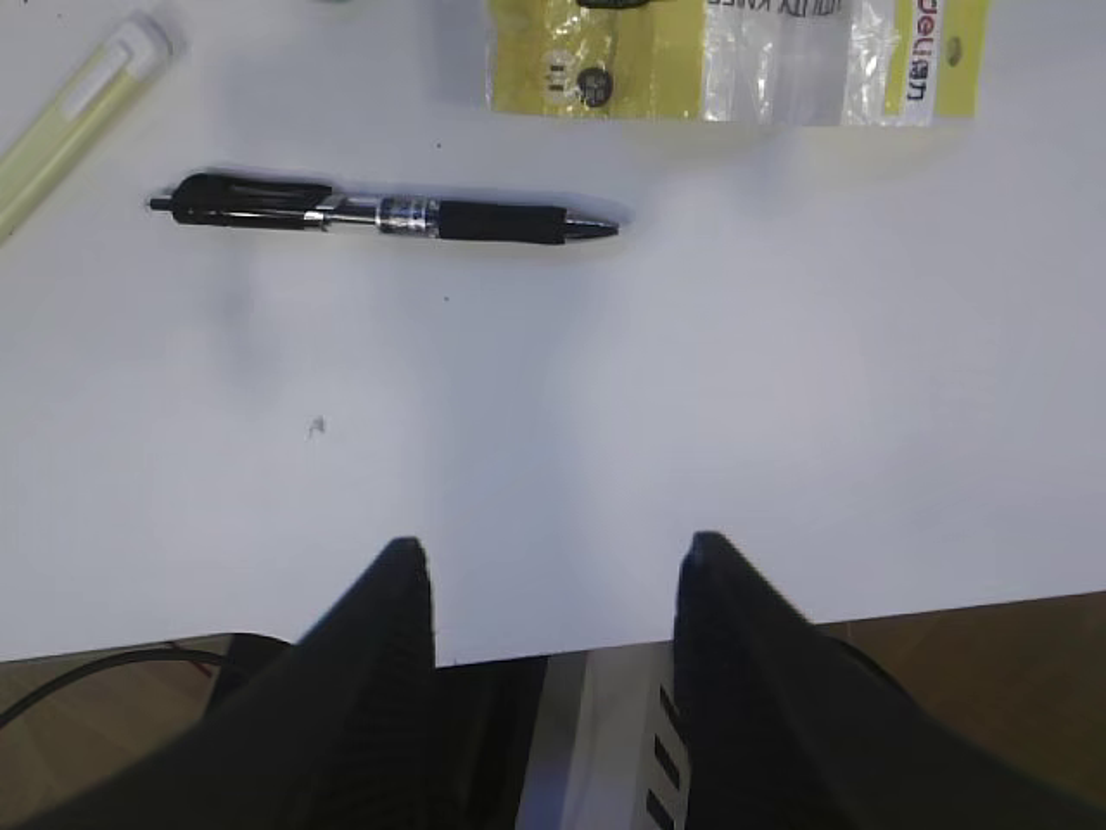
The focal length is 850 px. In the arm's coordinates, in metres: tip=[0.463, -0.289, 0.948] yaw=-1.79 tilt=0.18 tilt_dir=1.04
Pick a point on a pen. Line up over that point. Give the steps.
Pen: at (220, 199)
Spot straight below the gripper: (621, 288)
Gap right in the picture ≈ -0.124 m
Gap up in the picture ≈ 0.024 m
Picture right, in the arm's axes = (cos(yaw), sin(yaw)) = (cos(-1.79), sin(-1.79)) = (-0.217, -0.976)
Picture up, in the arm's axes = (-sin(yaw), cos(yaw)) = (0.976, -0.217)
Move = gap right × picture right + gap up × picture up = -0.124 × (-0.217, -0.976) + 0.024 × (0.976, -0.217) = (0.050, 0.116) m
Target = tip + move = (0.463, -0.289) + (0.050, 0.116) = (0.513, -0.173) m
Length of the move = √(0.050² + 0.116²) = 0.126 m
Lined up already (within 0.02 m)? 0.126 ≥ 0.02, so no
